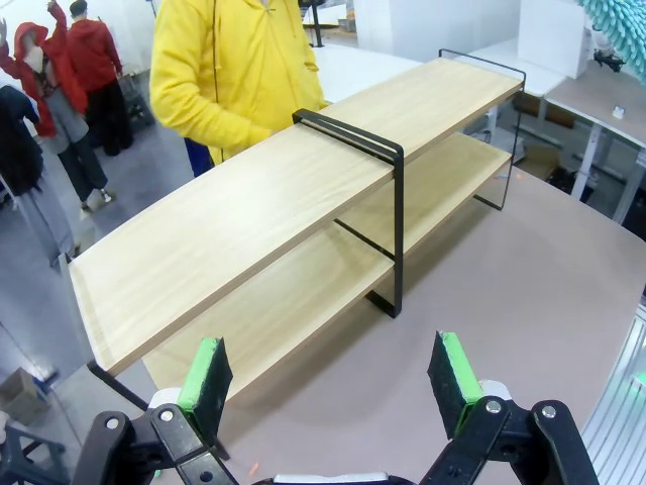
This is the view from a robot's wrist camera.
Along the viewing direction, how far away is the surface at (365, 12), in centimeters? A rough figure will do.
Somewhere near 177 centimeters.
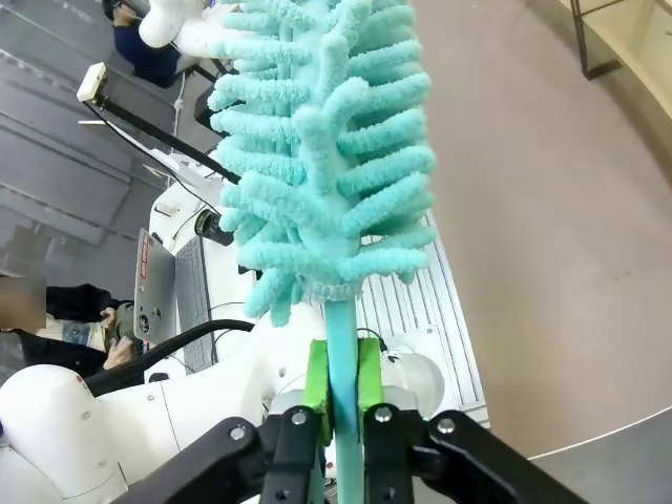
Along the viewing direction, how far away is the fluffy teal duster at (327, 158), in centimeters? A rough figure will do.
Somewhere near 10 centimeters.
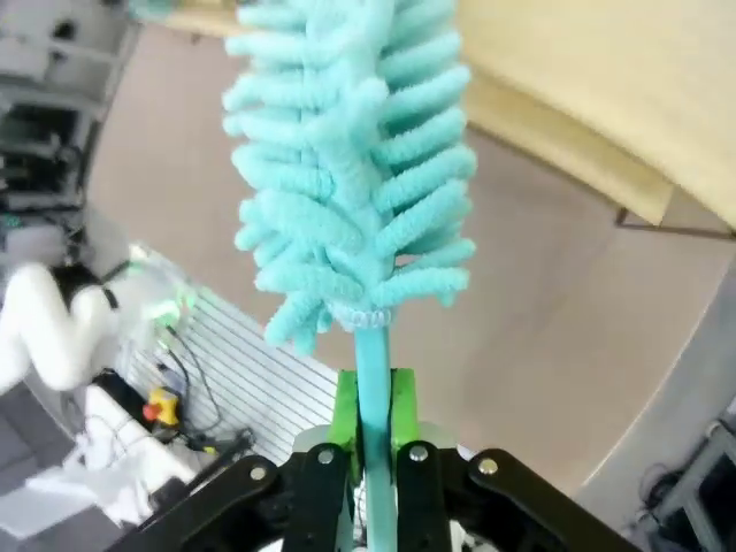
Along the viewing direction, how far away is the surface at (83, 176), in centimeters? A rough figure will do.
Somewhere near 190 centimeters.
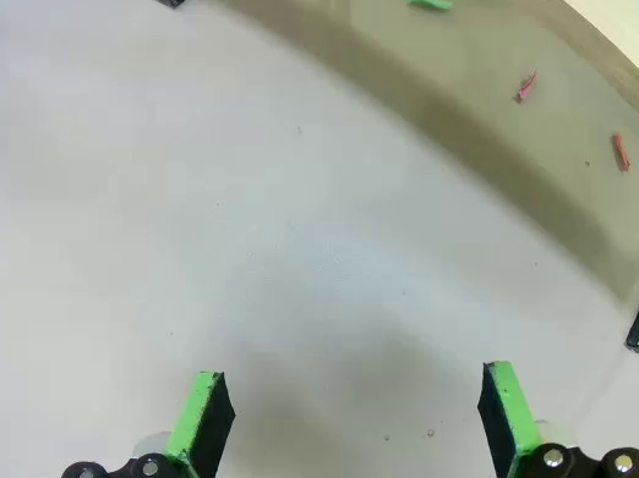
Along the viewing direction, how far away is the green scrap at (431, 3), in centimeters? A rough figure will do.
Somewhere near 28 centimeters.
